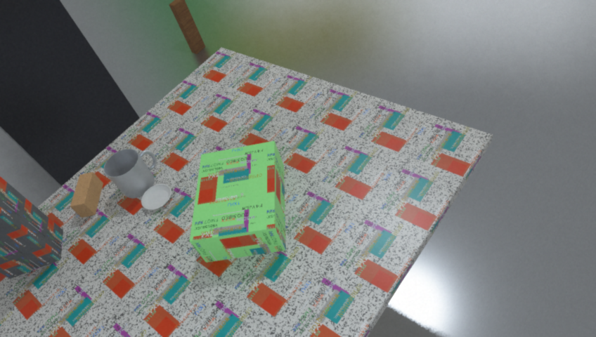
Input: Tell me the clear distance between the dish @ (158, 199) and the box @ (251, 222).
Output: roughly 4.3 in
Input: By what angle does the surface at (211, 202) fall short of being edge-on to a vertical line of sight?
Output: roughly 90°
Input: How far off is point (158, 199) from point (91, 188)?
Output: roughly 7.3 in
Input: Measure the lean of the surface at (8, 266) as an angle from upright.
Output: roughly 0°
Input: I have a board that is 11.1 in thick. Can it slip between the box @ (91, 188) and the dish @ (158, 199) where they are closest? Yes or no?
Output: no
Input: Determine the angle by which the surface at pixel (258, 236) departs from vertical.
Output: roughly 0°
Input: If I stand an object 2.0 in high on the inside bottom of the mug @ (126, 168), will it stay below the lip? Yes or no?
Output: yes
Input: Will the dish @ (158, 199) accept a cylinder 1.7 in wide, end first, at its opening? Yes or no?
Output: yes
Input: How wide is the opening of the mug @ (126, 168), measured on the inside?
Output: roughly 3.5 in
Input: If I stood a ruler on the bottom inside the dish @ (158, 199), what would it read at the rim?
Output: roughly 0.4 in
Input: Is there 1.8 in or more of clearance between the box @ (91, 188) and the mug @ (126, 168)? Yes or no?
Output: yes
